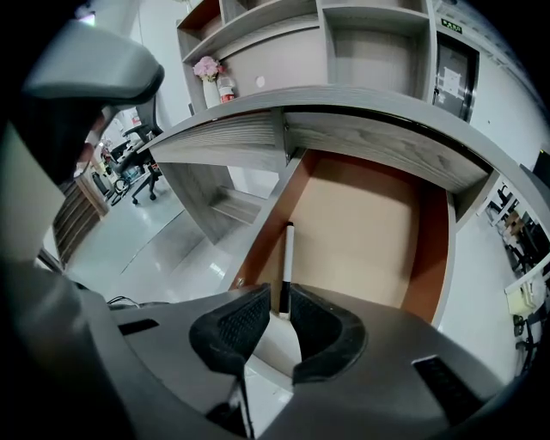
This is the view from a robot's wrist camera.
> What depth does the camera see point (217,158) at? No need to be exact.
19 cm
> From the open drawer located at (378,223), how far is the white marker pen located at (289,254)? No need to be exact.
11 cm
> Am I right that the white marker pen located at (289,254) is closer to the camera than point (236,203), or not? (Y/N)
Y
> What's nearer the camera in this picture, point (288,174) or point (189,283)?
Point (288,174)
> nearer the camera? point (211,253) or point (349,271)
Point (349,271)
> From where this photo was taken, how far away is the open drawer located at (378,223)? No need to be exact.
13 cm
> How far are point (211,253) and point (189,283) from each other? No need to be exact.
27 cm
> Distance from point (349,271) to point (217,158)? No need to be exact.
24 cm
